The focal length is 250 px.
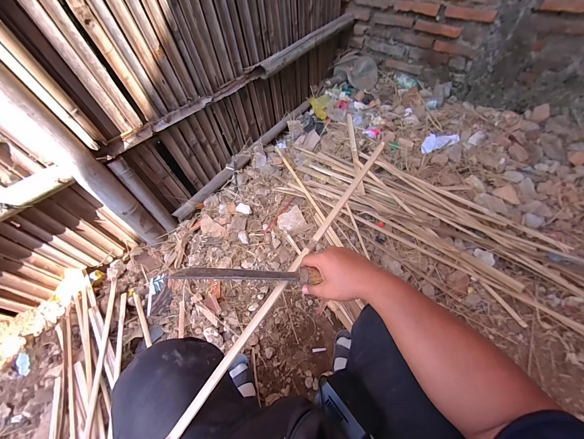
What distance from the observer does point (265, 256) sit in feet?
3.030

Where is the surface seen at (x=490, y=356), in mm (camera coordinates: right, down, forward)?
(237, 163, 293)

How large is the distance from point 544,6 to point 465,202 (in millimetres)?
892

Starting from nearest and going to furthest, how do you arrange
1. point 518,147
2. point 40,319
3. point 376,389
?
point 376,389 < point 40,319 < point 518,147

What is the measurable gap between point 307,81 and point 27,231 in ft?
4.379

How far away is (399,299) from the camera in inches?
13.58

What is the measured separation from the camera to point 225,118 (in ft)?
3.289

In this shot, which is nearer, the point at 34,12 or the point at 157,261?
the point at 34,12

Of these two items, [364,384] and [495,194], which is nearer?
[364,384]

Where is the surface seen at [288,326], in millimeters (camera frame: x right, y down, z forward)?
(-12, 348, 801)

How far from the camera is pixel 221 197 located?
1014 mm

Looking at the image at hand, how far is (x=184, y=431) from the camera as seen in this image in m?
0.330

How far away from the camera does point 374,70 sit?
1.412 metres

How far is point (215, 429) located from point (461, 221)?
3.073 feet

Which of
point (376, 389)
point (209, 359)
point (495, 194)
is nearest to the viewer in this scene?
point (376, 389)

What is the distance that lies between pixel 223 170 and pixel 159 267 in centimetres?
46.1

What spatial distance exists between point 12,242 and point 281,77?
114.1 cm

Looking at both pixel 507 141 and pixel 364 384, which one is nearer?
pixel 364 384

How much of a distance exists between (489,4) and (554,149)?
0.683m

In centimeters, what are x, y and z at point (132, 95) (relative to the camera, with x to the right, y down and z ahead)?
(-46.6, -36.0, 71.6)

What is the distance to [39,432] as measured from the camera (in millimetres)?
626

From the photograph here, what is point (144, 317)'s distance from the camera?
77.5cm

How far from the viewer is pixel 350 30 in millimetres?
1412
